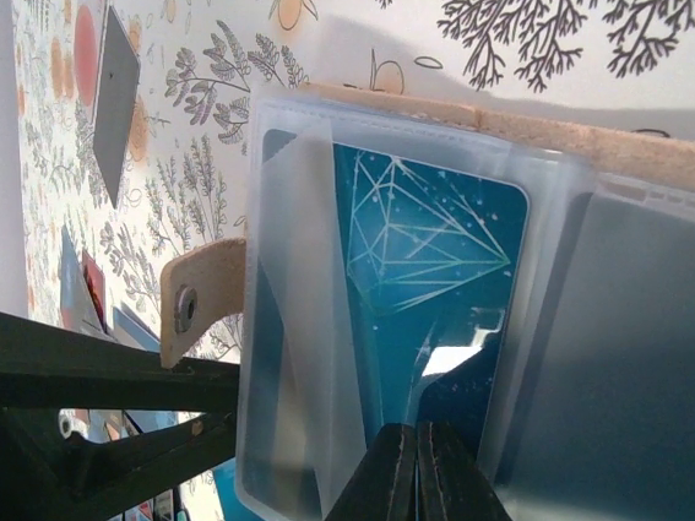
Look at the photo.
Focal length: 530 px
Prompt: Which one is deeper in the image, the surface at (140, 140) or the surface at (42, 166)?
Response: the surface at (42, 166)

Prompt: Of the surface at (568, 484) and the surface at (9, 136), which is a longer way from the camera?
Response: the surface at (9, 136)

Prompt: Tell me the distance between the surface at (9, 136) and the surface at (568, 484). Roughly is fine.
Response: 66 cm

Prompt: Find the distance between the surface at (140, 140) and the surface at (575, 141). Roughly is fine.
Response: 22 cm

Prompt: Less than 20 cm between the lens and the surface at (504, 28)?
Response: yes

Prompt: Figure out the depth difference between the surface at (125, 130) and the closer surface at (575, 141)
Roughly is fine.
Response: 19 cm

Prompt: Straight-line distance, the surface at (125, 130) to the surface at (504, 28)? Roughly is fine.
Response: 22 cm

